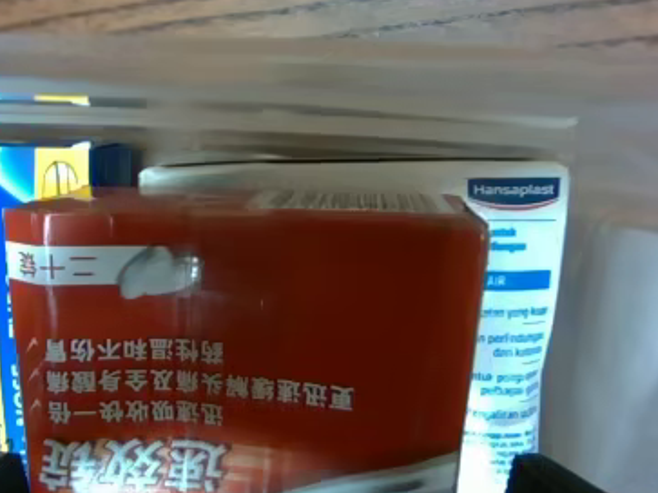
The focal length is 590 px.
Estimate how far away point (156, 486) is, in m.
0.086
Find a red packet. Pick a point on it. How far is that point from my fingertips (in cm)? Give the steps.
Where the fingertips would meet: at (256, 487), depth ≈ 9.5 cm
Red packet: at (245, 325), depth ≈ 8.0 cm
Forward = object depth − fingertip depth = 8.0 − 9.5 = -1.5 cm
Right of the fingertips ≈ -0.1 cm
Down from the fingertips ≈ -2.8 cm
Total distance = √(forward² + right² + down²) = √((-1.5)² + (-0.1)² + (-2.8)²) = 3.2 cm
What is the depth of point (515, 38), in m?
0.140
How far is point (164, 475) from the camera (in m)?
0.085
